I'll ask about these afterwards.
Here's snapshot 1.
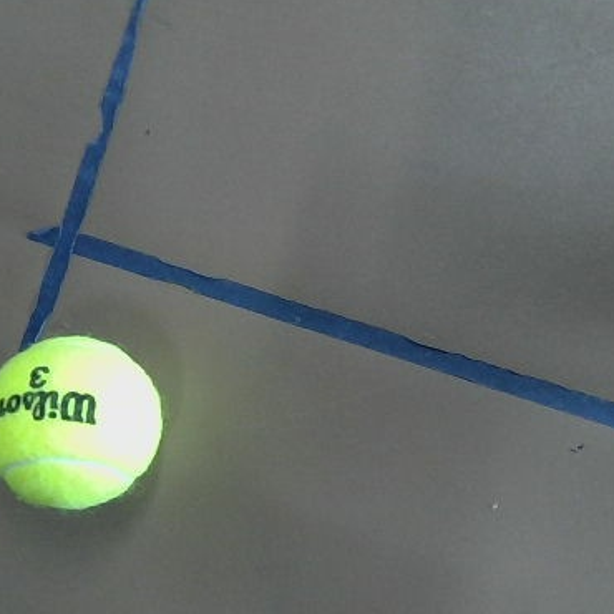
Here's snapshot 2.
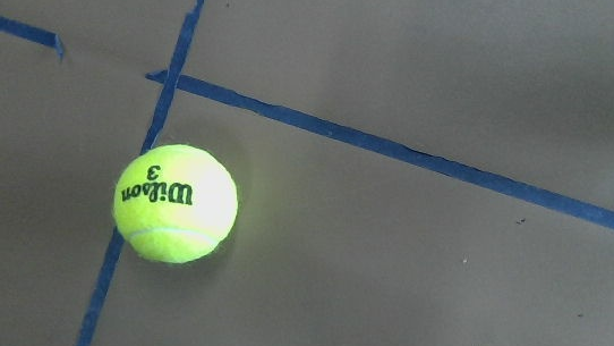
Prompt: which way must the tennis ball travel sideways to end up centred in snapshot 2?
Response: Right

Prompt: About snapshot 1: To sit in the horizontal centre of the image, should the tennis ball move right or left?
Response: Right

